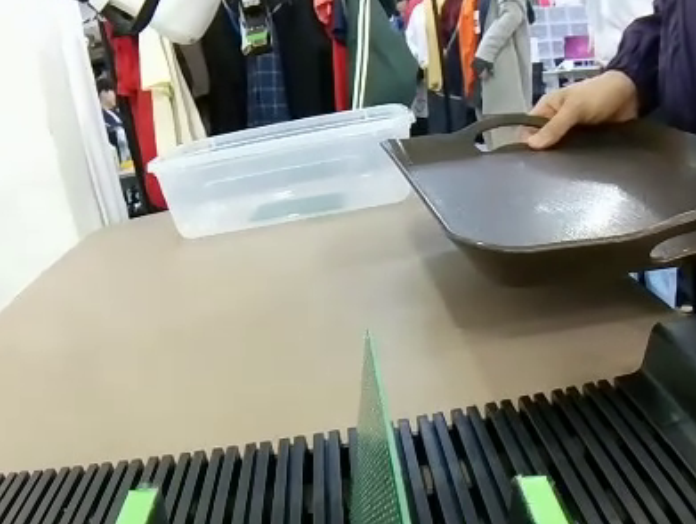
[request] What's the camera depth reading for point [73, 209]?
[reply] Approx. 191 cm.
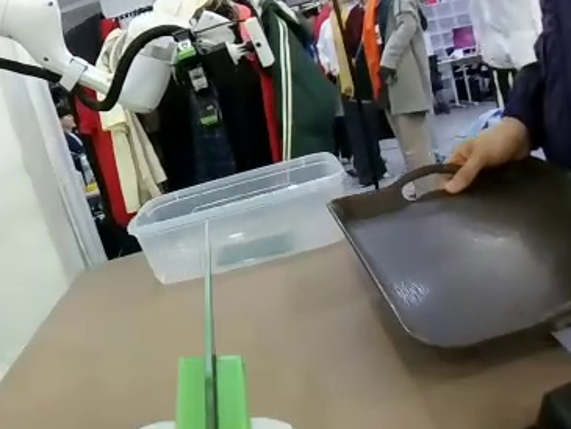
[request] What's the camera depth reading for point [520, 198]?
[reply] Approx. 64 cm.
